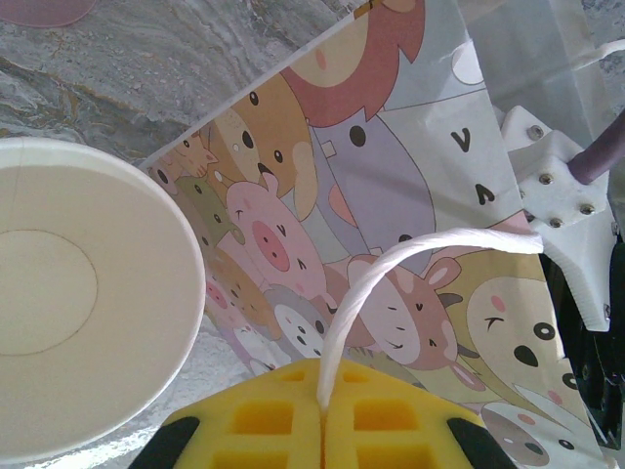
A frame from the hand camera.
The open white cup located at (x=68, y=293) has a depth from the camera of 20 centimeters.
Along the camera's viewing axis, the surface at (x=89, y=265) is 20 centimeters out.
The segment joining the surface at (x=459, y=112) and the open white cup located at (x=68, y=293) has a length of 20 centimeters.
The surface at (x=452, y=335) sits 13 centimeters from the camera.
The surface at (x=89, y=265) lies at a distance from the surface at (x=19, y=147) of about 11 centimeters.
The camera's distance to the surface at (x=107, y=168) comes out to 12 centimeters.
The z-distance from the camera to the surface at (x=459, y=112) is 9 centimeters.
